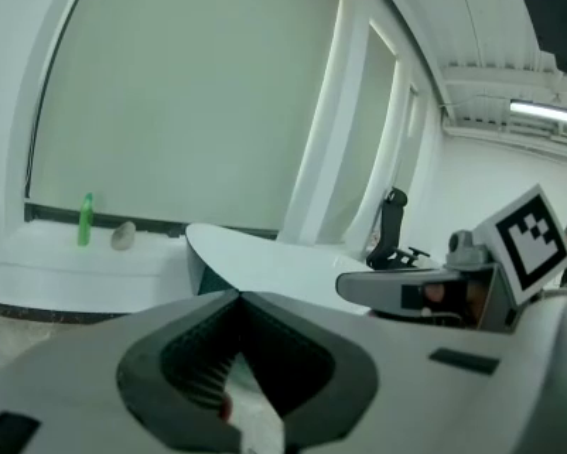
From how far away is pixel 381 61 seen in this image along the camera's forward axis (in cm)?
171.3

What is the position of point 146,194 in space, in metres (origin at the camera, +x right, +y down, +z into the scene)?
(-0.675, -0.144, 0.913)

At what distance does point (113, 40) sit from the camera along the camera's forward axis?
0.51 meters

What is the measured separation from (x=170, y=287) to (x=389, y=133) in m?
2.40

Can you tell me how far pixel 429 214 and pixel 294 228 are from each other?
3021 mm

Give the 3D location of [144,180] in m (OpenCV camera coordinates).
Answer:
(-0.667, -0.210, 0.879)

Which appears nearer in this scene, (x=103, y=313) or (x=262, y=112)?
(x=103, y=313)

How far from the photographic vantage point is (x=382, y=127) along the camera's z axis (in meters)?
2.08

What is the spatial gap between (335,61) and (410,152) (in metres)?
1.93

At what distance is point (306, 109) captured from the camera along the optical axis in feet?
4.45

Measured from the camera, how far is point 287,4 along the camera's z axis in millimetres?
933

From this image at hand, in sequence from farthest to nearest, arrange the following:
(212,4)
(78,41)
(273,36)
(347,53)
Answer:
(347,53) > (273,36) > (212,4) > (78,41)

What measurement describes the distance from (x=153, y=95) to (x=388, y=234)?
2247 mm

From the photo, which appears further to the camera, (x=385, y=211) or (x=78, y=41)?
(x=385, y=211)

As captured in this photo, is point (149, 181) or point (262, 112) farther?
point (262, 112)

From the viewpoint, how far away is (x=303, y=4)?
996 millimetres

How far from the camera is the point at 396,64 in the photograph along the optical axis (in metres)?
1.91

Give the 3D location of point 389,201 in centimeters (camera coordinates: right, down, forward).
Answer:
(106.8, -22.5, 211.1)

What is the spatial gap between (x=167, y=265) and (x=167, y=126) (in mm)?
689

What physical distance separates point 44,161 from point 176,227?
767 mm

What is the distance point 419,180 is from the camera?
2946 millimetres

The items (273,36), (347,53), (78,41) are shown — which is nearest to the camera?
(78,41)

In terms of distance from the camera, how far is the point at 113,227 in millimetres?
931
